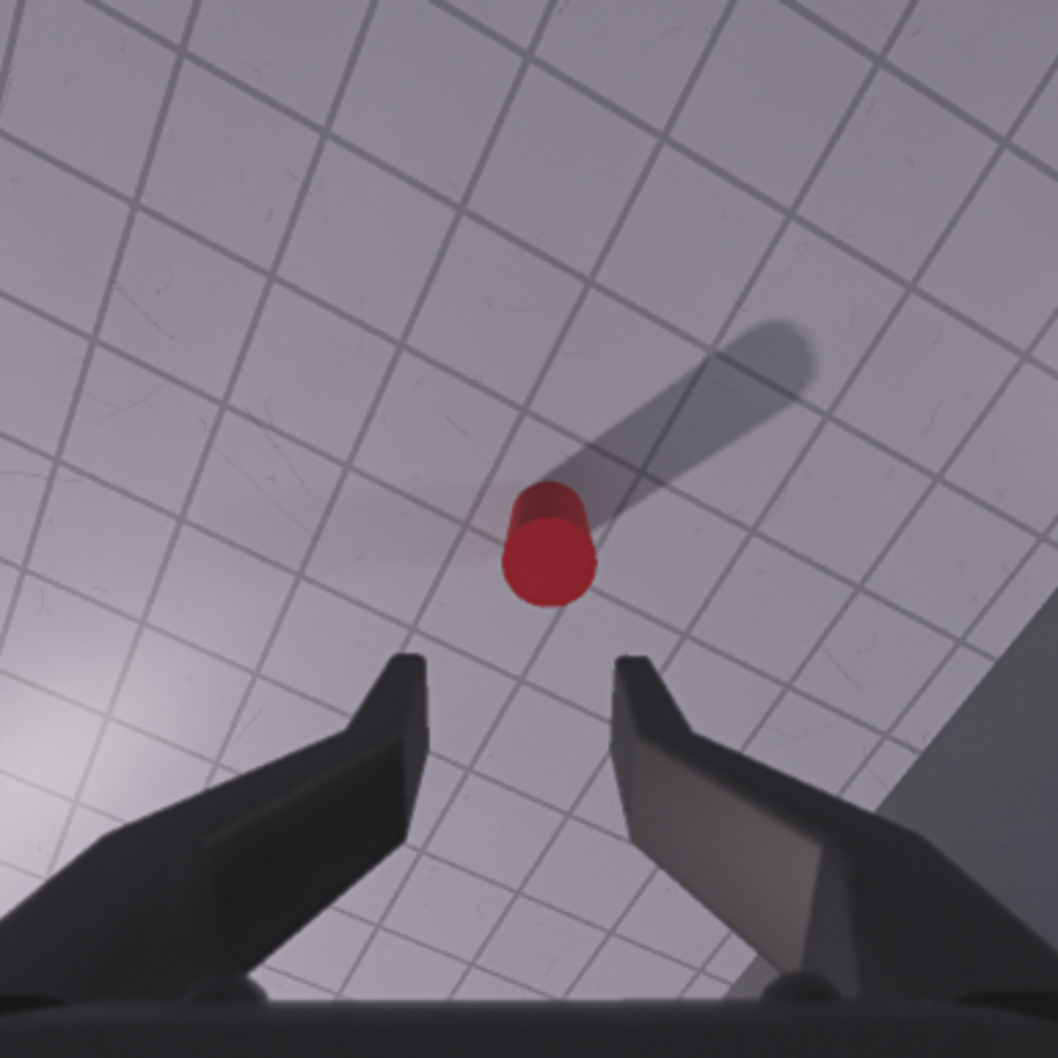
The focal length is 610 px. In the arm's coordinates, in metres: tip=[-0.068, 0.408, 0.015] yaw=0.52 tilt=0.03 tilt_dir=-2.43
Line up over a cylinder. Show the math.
Cylinder: pixel (549, 546)
Spot straight below the gripper: (530, 557)
Offset right in the image ~ 0.005 m
Offset up in the image ~ 0.003 m
Image right, in the arm's axes = (cos(yaw), sin(yaw)) = (cos(0.52), sin(0.52)) = (0.868, 0.497)
Image up, in the arm's axes = (-sin(yaw), cos(yaw)) = (-0.497, 0.868)
Move = offset right * image right + offset up * image up = 0.005 * (0.868, 0.497) + 0.003 * (-0.497, 0.868) = (0.003, 0.005) m
New position = tip + move = (-0.068, 0.408) + (0.003, 0.005) = (-0.065, 0.413) m
Length of the move = sqrt(0.003**2 + 0.005**2) = 0.006 m
Already lined up (within 0.02 m)? 0.006 < 0.02, so yes
